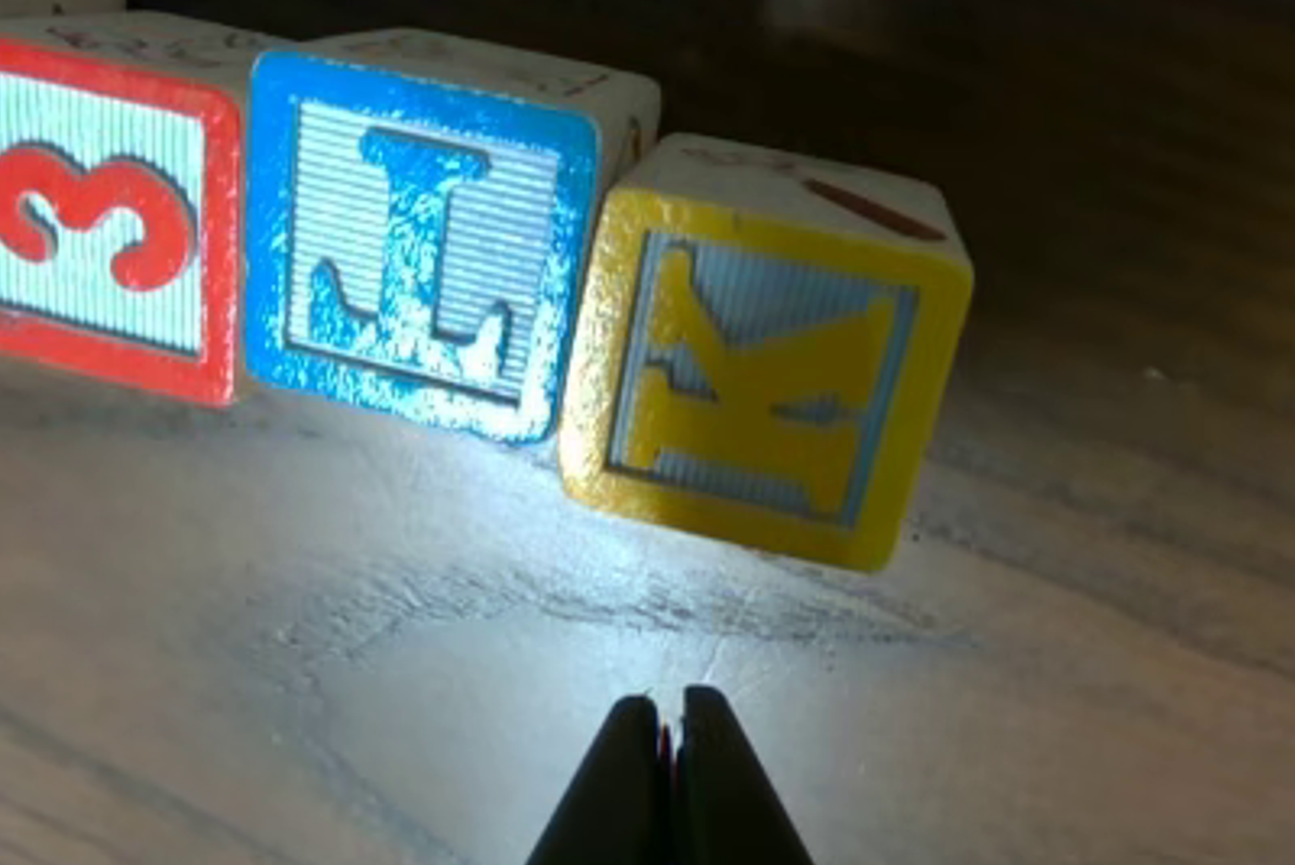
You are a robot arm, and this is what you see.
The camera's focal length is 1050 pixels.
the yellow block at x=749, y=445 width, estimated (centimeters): 3
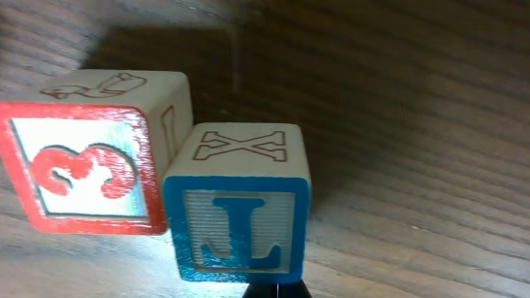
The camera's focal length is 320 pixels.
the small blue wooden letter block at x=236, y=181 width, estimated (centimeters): 3
